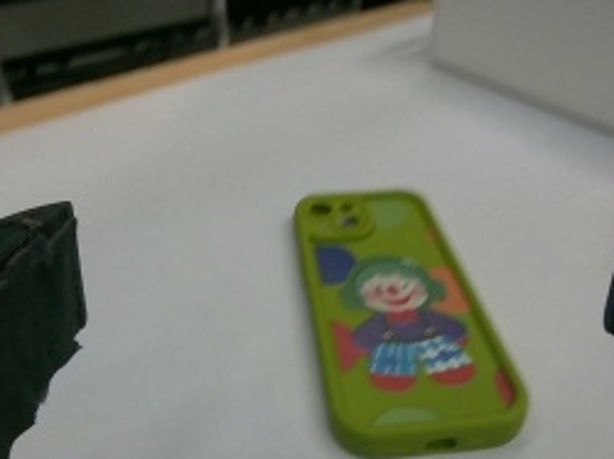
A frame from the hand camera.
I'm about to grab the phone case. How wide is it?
7.4 centimeters
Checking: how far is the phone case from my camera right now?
20.5 centimeters
